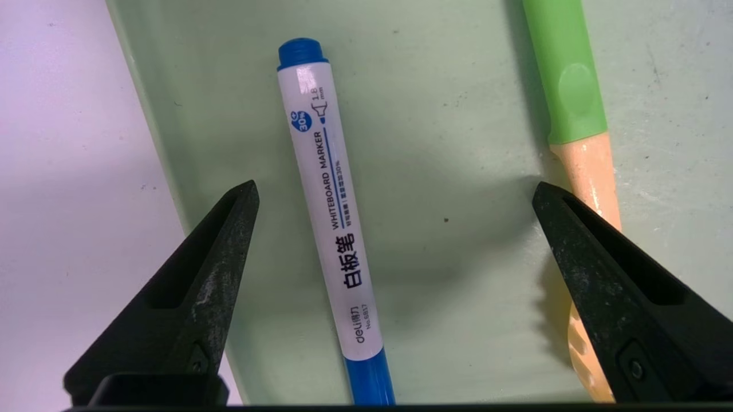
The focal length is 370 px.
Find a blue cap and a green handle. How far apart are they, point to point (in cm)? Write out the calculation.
Blue cap: pixel (299, 52), depth ≈ 10.5 cm
Green handle: pixel (556, 20), depth ≈ 9.9 cm
Gap in the image plane ≈ 7.1 cm
Depth gap = 10.5 - 9.9 = 0.6 cm
Distance = √(gap in the image plane² + depth gap²) = √(7.1² + 0.6²) = 7.1 cm
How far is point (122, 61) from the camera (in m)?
0.12
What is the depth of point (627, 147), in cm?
11.7
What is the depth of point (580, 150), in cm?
10.8
